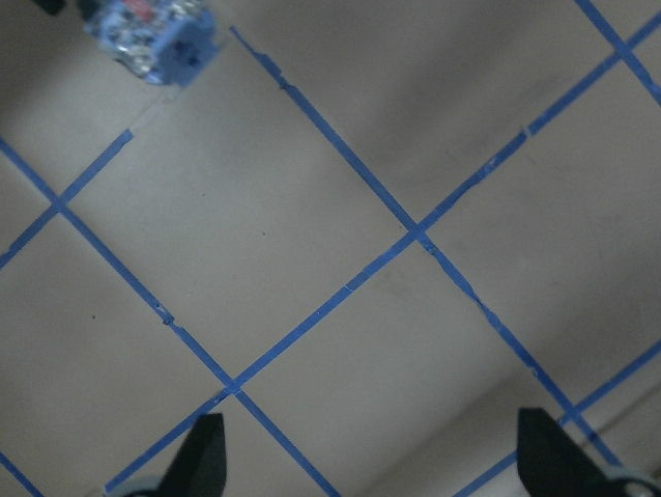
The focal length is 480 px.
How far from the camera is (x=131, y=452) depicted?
0.499 m

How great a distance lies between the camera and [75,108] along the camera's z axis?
0.446m

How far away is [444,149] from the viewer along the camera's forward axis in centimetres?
43.3

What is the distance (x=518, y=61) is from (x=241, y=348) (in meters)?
0.369

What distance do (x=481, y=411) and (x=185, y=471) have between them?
41.5 centimetres

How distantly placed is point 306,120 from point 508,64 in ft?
0.608

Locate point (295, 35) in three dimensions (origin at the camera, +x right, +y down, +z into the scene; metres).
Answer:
(-0.031, -0.189, 0.424)

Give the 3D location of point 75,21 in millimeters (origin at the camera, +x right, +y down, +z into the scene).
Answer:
(-232, -206, 433)

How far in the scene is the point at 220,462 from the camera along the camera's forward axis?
0.139 meters

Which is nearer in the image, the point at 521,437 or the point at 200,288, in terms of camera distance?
the point at 521,437

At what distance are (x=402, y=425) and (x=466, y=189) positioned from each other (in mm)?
240

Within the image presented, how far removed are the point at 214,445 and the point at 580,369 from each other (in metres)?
0.429

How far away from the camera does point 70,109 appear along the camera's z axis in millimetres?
446

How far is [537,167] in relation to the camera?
0.431 meters

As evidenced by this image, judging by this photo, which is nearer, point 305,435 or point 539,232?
point 539,232

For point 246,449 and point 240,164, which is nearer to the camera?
point 240,164

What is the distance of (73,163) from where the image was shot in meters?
0.454

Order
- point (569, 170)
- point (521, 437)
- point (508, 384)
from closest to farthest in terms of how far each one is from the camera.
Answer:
point (521, 437) → point (569, 170) → point (508, 384)

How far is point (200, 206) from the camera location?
454 mm

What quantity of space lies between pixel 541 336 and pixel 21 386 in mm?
524

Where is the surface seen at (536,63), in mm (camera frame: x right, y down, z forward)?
(181, -162, 416)

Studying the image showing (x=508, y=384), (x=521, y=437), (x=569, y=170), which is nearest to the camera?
(x=521, y=437)

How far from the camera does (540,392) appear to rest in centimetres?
46.4
